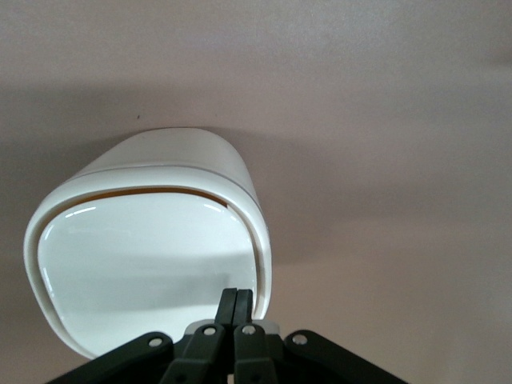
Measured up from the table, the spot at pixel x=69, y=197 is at 12 centimeters.
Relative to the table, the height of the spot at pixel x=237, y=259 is 13 centimeters.
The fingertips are 15 centimeters off the table.
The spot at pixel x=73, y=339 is 13 centimeters above the table.
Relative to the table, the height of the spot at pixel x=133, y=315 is 13 centimeters.
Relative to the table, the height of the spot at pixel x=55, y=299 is 13 centimeters.
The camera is 27 centimeters above the table.
